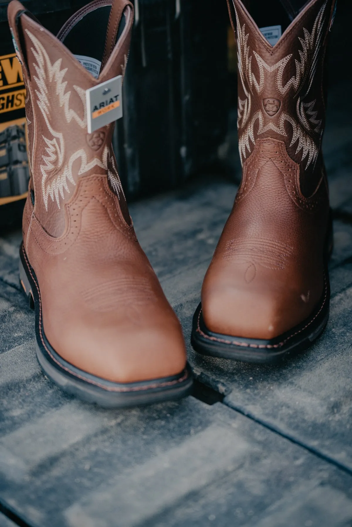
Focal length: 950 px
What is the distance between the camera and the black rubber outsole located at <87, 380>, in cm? Approx. 99.3 centimeters
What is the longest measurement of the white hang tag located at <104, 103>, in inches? Approx. 2.7 inches
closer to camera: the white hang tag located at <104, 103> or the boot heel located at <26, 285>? The white hang tag
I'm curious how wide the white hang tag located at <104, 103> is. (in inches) Approx. 1.7 inches
